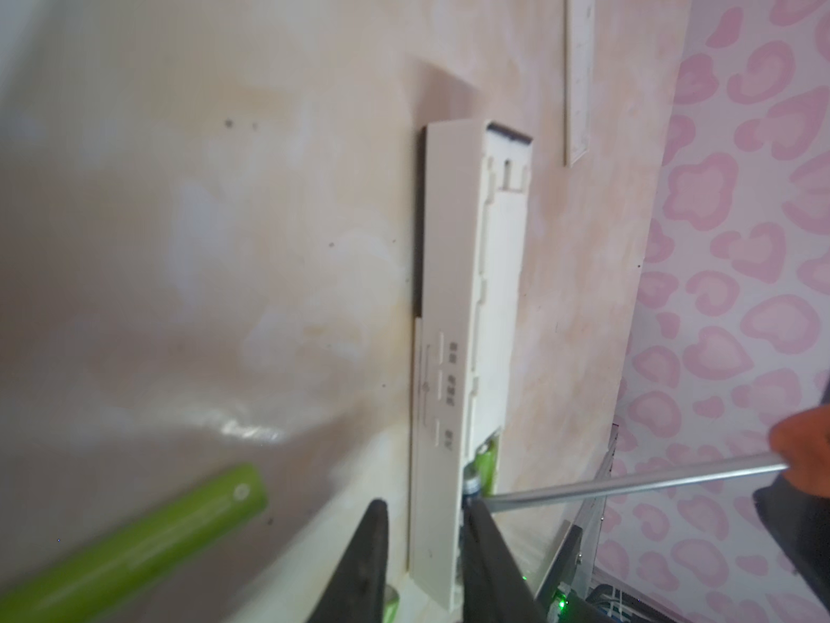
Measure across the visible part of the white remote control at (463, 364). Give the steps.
Real size ≈ 3.2 cm
Edge pixels: (414, 362), (510, 367)
Apparent size = √((510 - 414)² + (367 - 362)²) = 96 px
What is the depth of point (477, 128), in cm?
8.5
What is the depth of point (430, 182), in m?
0.096
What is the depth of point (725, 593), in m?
0.546
